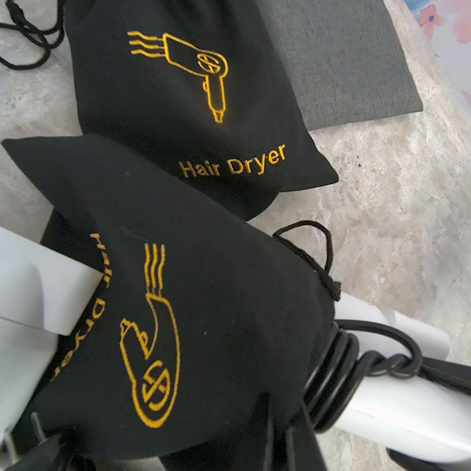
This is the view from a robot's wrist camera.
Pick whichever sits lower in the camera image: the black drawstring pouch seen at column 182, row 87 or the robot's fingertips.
The robot's fingertips.
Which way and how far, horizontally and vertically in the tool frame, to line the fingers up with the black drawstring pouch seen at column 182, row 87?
Left by 6.5 cm / up by 8.0 cm.
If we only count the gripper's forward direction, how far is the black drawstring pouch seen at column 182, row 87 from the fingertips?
16.1 cm.
